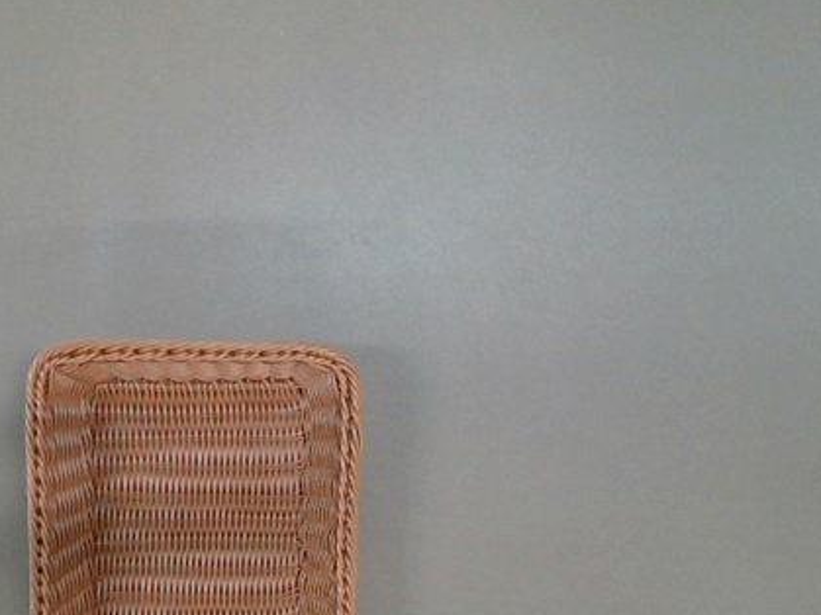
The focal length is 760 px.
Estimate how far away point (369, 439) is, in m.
0.63
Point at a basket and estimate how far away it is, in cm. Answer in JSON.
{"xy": [193, 465], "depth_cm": 61.7}
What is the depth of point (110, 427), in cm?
61.0
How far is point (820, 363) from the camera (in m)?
0.63
